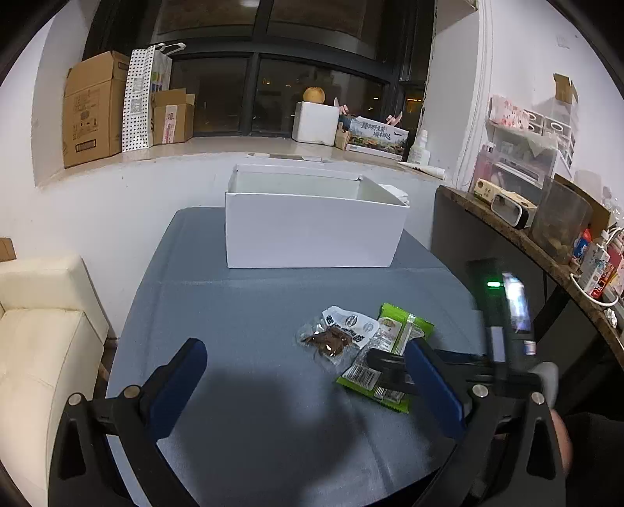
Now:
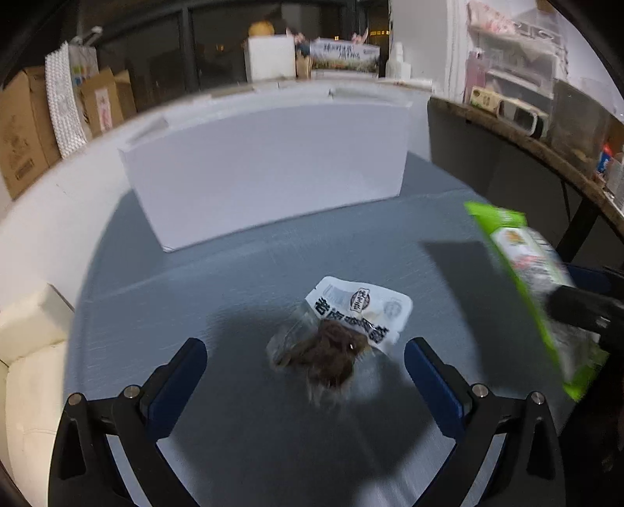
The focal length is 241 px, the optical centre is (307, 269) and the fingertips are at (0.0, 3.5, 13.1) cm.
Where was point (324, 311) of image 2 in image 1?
[330, 322]
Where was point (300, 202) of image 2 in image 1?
[323, 259]
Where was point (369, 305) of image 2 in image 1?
[356, 324]
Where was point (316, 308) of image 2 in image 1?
[326, 319]
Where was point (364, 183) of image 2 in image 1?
[366, 254]
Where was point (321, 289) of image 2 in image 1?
[330, 311]
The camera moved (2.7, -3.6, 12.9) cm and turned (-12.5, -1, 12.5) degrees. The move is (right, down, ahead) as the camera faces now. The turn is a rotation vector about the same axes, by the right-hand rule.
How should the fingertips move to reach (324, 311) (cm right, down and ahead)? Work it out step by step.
Same point in image 1: (330, 322)
Lens distortion: small
Without the rotation = (330, 322) rotated by (12.5, 1, -12.5) degrees = (339, 263)
Disparity in y = 263 - 311 = -48 px
Pixels from centre = 263 - 269 = -6 px
Depth = (focal length * move down - pixels from centre * move ahead) / disparity = (241 * (-3.6) - (-6) * 12.9) / (-48) = (-867.6 - (-77.4)) / (-48) = -790.2 / (-48) = 16.5 cm
Right of the camera = (x - centre x) * depth / focal length = (324 - 307) * 16.5 / 241 = 1.2 cm
Down from the camera = (y - centre y) * depth / focal length = (311 - 269) * 16.5 / 241 = 2.9 cm
Offset = (right, down, depth) - fingertips = (1.2, 2.9, 16.5) - (0.0, 3.5, 13.1) = (1.2, -0.6, 3.4) cm
Between the fingers? no
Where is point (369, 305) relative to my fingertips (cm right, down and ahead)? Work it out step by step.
Same point in image 1: (356, 324)
Lens distortion: small
Without the rotation = (356, 324) rotated by (12.5, 1, -12.5) degrees = (364, 259)
Disparity in y = 259 - 305 = -46 px
Pixels from centre = 259 - 269 = -10 px
Depth = (focal length * move down - pixels from centre * move ahead) / disparity = (241 * (-3.6) - (-10) * 12.9) / (-46) = (-867.6 - (-129)) / (-46) = -738.6 / (-46) = 16.1 cm
Right of the camera: about 4.3 cm
Down from the camera: about 2.5 cm
Offset = (right, down, depth) - fingertips = (4.3, 2.5, 16.1) - (0.0, 3.5, 13.1) = (4.3, -1.0, 3.0) cm
Between the fingers? no
